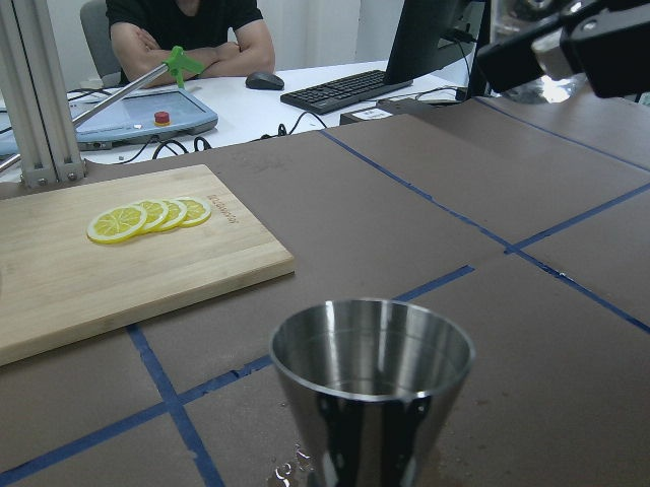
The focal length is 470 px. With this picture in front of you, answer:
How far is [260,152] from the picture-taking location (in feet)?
2.311

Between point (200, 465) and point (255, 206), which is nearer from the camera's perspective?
point (200, 465)

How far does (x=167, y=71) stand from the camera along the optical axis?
116.0 cm

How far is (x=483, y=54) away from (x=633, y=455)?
0.298 meters

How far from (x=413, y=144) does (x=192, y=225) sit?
1.404 ft

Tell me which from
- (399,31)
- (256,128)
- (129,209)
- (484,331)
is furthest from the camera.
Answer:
(256,128)

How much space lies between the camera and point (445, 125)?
864 millimetres

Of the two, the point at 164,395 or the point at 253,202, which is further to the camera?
the point at 253,202

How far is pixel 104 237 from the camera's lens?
0.457 metres

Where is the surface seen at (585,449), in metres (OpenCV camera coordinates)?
(0.181, 0.142, 0.327)

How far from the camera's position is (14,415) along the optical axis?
1.039 ft

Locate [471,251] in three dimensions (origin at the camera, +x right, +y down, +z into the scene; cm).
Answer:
(16.3, 0.6, 52.6)

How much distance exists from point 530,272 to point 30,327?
466 millimetres

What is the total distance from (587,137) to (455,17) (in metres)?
0.384

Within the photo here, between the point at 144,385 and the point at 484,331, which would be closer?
the point at 144,385

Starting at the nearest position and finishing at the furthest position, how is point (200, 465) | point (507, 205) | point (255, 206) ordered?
point (200, 465), point (255, 206), point (507, 205)

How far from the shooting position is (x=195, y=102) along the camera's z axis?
42.11 inches

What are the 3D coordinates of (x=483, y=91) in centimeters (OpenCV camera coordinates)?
(36.5, -35.7, 109.0)

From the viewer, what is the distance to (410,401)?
0.108 meters

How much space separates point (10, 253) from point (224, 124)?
69.2cm

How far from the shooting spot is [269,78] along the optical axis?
4.276 feet

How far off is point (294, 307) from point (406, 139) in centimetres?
46.5

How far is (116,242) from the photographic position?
45.8 cm
